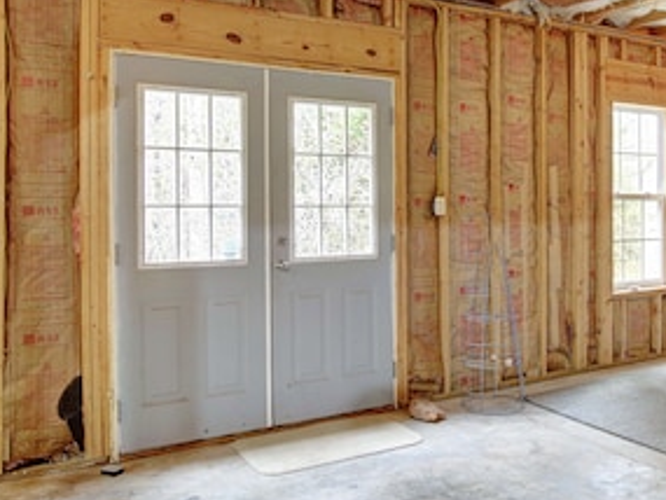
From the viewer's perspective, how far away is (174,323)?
4.22m

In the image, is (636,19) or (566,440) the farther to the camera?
(636,19)

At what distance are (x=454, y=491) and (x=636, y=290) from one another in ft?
10.1

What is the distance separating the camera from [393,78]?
465cm

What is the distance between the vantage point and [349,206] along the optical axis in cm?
463

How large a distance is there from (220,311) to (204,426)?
64 centimetres

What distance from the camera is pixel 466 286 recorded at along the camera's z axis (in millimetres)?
5033

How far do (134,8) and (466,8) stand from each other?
216 cm

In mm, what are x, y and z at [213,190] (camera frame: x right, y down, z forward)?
(-646, -354, 4282)

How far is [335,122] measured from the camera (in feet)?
14.9

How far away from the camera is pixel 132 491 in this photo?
12.3ft

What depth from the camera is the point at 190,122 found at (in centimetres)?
422

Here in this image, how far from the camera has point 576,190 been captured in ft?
17.5

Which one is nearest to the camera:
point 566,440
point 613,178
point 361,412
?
point 566,440

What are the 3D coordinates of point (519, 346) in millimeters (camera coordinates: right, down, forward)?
(1385, 710, 5151)

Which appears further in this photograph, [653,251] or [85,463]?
[653,251]

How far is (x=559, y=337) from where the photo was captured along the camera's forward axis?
5.37 m

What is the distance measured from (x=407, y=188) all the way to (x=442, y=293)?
77 centimetres

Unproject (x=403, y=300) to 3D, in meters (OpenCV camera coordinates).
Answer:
(0.49, 0.33, 4.77)

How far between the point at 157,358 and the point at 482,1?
10.4 feet

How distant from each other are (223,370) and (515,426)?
1749mm

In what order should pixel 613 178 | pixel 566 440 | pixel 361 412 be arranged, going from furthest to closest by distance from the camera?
pixel 613 178, pixel 361 412, pixel 566 440

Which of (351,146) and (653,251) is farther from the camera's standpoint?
(653,251)
